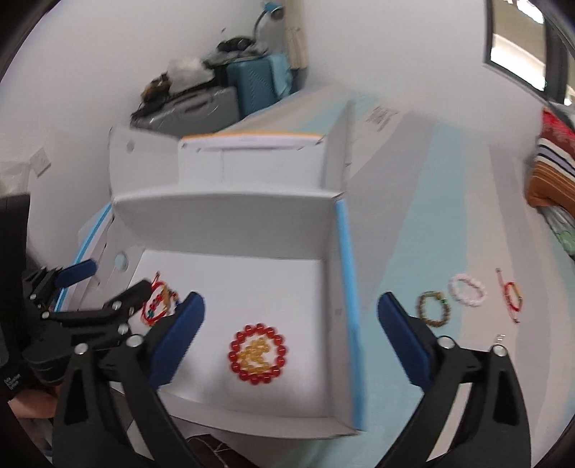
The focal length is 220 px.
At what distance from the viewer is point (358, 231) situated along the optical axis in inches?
14.72

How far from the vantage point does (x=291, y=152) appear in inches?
17.80

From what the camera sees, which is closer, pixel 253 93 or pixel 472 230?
pixel 472 230

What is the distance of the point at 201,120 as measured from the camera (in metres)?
0.74

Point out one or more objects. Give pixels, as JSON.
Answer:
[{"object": "smaller amber bead bracelet", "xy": [257, 356]}]

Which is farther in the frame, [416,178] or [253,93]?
[253,93]

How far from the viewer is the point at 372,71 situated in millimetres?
876

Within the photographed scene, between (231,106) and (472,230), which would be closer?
(472,230)

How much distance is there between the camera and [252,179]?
468 millimetres

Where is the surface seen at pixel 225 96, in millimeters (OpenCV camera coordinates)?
(-293, -589, 782)

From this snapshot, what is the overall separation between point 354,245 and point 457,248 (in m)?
0.22

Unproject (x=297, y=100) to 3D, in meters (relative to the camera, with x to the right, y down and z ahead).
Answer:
(0.019, -0.625, 0.900)

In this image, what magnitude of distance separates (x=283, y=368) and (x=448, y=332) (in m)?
0.23

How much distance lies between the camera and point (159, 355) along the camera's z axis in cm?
6.3

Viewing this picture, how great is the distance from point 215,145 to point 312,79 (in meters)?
1.00

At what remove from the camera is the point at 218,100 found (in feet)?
2.51

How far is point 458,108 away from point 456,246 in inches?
35.38

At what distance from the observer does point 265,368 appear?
222 millimetres
